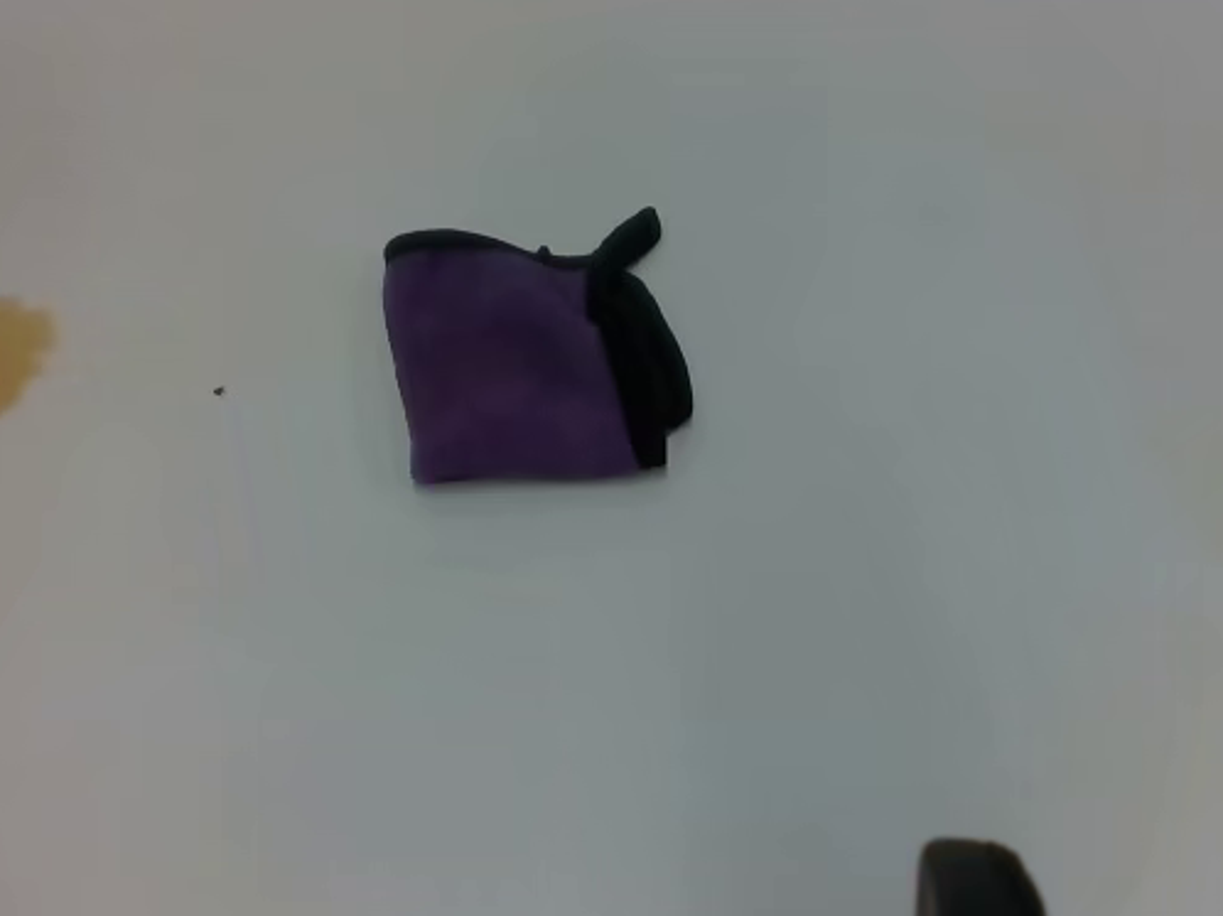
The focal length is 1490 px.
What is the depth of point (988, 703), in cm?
51.1
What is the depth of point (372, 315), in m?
0.60
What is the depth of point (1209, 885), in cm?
47.8
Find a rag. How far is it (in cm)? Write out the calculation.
Pixel: (509, 376)
Edge pixels: (394, 367), (673, 338)
Apparent size = sqrt((673 - 394)^2 + (367 - 338)^2) = 281 px
True size: about 10.8 cm
Depth = focal length * true size / apparent size = 1490 * 10.8 / 281 = 57.3 cm
